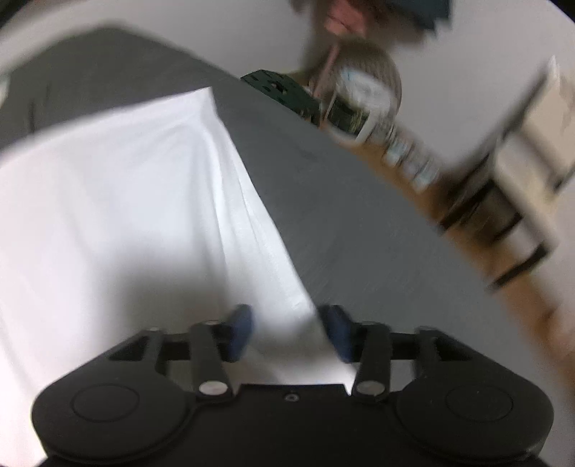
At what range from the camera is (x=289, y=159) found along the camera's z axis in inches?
9.72

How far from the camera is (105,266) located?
0.157 metres

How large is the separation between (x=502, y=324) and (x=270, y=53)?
1250 millimetres

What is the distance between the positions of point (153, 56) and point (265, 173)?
0.337 meters

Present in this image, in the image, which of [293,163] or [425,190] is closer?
[293,163]

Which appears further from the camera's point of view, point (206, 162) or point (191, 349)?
point (206, 162)

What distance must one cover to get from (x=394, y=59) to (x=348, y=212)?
4.093 feet

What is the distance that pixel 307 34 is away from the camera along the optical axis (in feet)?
3.199

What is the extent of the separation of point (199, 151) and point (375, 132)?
1.017 metres

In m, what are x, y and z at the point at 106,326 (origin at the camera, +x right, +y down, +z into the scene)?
(-0.124, 0.050, 0.140)

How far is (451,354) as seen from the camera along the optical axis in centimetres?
7.3

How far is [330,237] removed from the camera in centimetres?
21.5

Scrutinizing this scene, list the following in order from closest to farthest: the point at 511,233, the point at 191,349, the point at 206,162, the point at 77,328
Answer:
the point at 191,349 → the point at 77,328 → the point at 206,162 → the point at 511,233

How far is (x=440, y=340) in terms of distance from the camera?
76 mm

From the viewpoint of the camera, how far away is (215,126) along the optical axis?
0.234m

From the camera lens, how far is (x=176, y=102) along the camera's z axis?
24.0 cm

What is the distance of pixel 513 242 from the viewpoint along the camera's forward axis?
1.051m

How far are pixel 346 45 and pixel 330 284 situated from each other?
1.300 m

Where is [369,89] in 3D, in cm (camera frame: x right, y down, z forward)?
(28.8, -61.0, 85.2)

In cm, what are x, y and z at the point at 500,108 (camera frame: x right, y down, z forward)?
(91.9, -63.4, 78.9)

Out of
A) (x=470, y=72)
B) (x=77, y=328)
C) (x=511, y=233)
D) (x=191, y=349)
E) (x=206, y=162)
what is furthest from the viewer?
(x=511, y=233)

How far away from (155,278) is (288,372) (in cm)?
10.7
